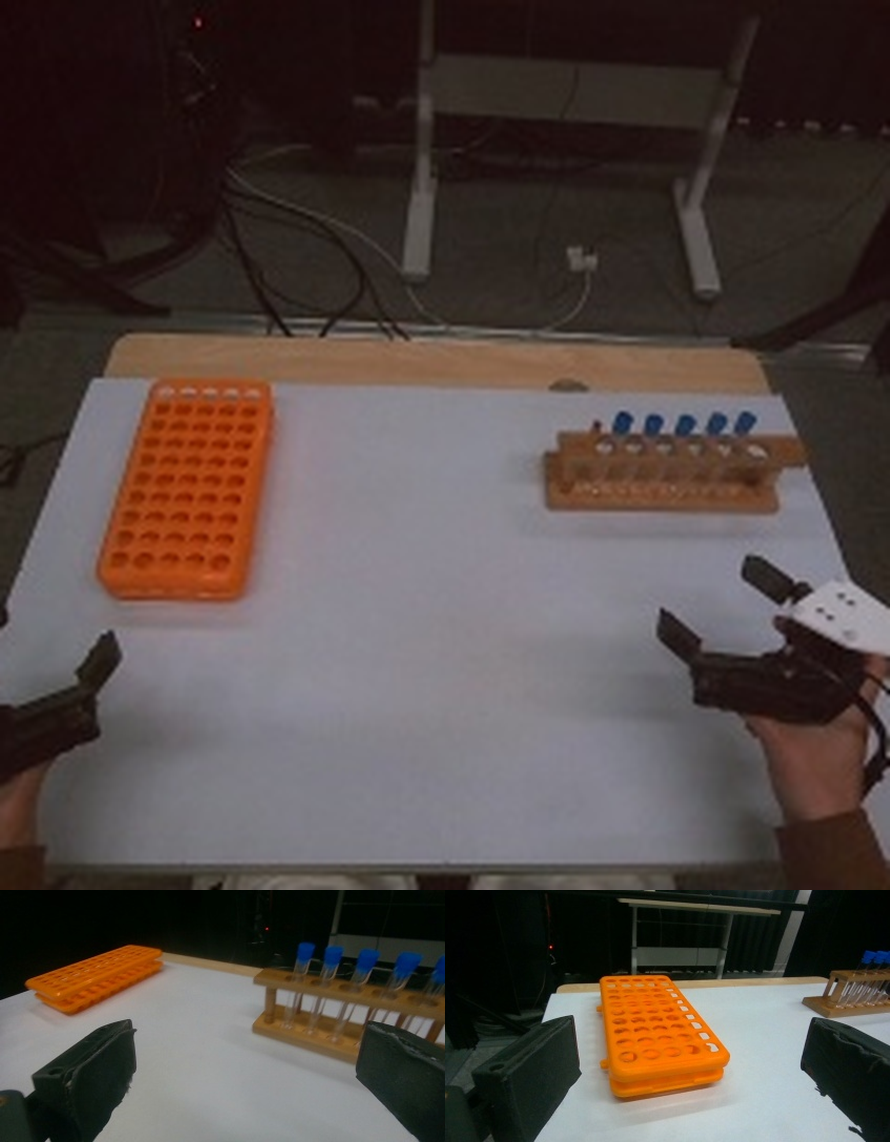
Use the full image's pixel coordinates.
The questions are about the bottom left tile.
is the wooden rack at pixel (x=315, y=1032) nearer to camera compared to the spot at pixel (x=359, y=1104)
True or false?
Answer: false
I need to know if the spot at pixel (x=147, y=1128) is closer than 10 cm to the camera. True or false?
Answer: false
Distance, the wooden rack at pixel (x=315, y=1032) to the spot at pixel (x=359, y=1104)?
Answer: roughly 0.099 m
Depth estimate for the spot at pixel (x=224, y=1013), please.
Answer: roughly 0.372 m
